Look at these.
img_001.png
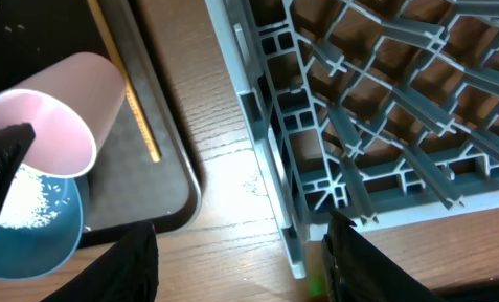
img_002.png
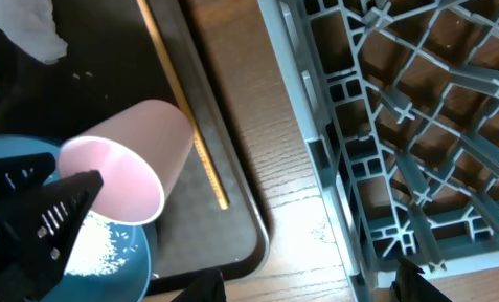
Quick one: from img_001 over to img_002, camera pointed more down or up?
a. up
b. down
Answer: a. up
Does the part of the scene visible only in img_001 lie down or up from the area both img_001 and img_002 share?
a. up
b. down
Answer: b. down
